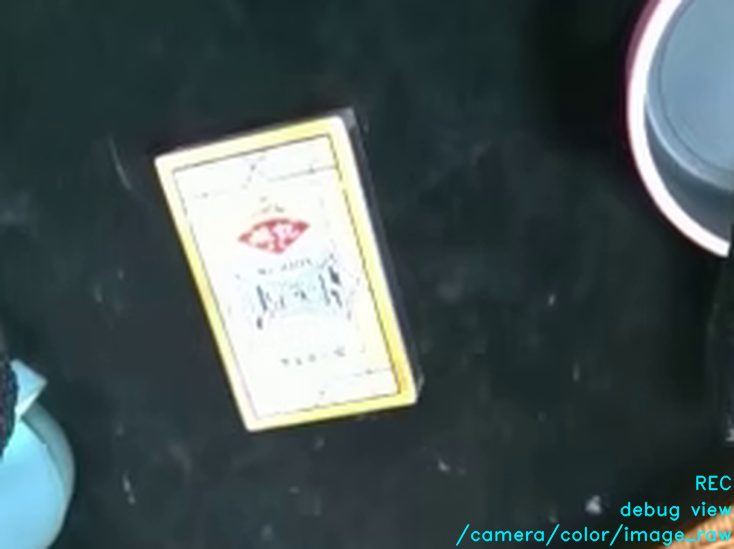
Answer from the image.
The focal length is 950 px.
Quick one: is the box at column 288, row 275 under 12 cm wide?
Yes
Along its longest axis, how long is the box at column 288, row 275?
Around 9.7 cm
